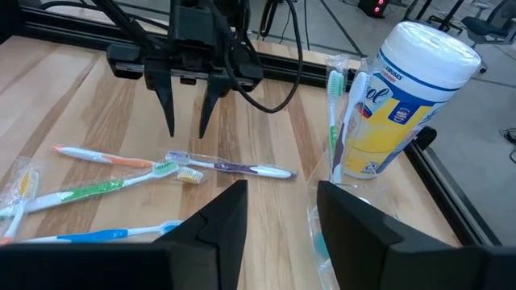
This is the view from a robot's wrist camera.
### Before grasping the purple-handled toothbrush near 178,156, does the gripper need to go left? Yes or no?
Yes

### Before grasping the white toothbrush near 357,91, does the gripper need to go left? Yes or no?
No

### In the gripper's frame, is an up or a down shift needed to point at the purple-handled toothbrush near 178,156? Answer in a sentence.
To aim directly at the purple-handled toothbrush near 178,156, the end effector must shift, in its own frame, down.

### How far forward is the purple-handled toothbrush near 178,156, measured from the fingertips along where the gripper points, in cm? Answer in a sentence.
Along where the gripper points, the separation between its tips and the purple-handled toothbrush near 178,156 is 22.9 centimeters.

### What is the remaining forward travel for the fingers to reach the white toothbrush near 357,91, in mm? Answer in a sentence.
The forward offset of the white toothbrush near 357,91 from the gripper's fingertips along the approach axis is 169 millimeters.

